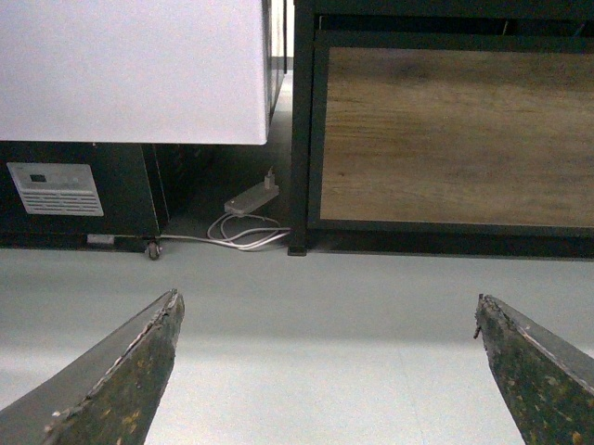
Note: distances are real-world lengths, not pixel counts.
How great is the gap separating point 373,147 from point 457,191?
0.831 feet

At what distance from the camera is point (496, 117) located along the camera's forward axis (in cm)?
81.2

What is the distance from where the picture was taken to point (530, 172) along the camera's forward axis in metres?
0.899

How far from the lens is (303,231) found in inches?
38.05

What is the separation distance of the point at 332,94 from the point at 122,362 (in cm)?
79.8

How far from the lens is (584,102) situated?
80.2 centimetres

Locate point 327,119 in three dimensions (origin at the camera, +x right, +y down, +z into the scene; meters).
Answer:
(0.068, -0.241, 0.828)

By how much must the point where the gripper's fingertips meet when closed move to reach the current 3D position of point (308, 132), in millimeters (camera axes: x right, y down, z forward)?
(18, -233, 726)

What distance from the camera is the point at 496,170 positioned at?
89.4cm

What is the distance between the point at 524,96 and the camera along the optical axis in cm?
79.9

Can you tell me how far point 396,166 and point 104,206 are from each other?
2.363 ft

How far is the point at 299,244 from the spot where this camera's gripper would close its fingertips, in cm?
88.5

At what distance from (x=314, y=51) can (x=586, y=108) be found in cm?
61.1

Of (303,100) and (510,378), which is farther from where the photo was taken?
(303,100)

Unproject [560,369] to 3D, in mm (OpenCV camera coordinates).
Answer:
(51, 28, 72)

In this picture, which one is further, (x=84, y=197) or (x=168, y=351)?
(x=84, y=197)

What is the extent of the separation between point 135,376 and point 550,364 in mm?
84

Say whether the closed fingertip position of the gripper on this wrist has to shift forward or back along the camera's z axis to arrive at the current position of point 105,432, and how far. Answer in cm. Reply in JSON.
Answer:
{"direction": "back", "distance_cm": 3.5}

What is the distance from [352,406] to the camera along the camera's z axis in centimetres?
67.6

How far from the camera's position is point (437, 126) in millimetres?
825

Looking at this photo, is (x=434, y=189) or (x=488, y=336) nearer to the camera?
(x=488, y=336)

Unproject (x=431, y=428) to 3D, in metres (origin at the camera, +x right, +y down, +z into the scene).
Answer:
(0.233, 0.351, 0.637)

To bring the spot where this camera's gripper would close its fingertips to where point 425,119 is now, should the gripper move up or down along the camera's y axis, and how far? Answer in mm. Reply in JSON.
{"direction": "up", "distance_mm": 260}

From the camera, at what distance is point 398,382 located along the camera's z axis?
28.03 inches

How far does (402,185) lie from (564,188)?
0.416 meters
